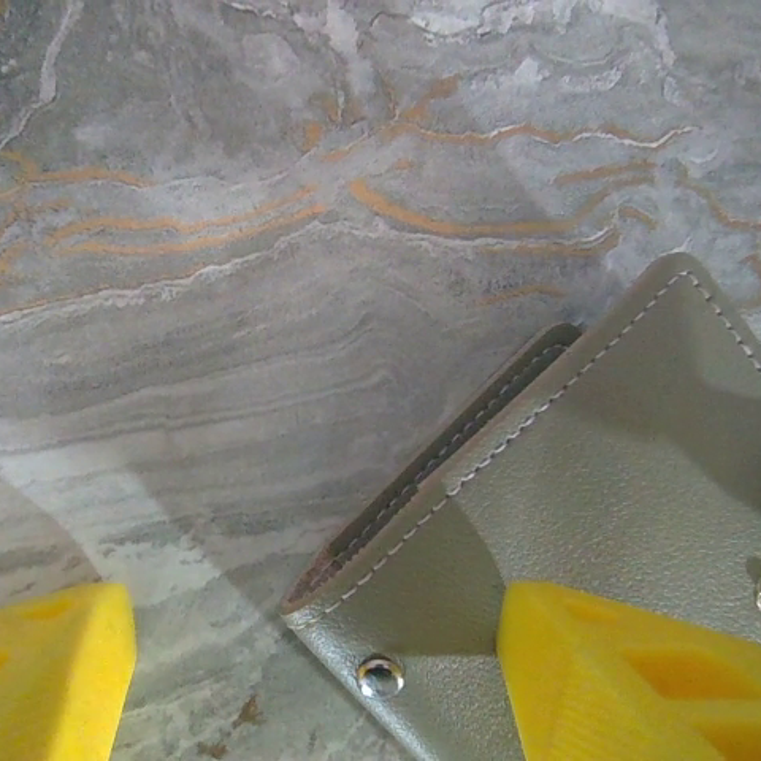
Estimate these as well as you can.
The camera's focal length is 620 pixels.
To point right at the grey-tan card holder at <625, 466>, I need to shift 47 mm right and 20 mm up.
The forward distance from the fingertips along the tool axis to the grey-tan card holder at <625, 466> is 11 mm.
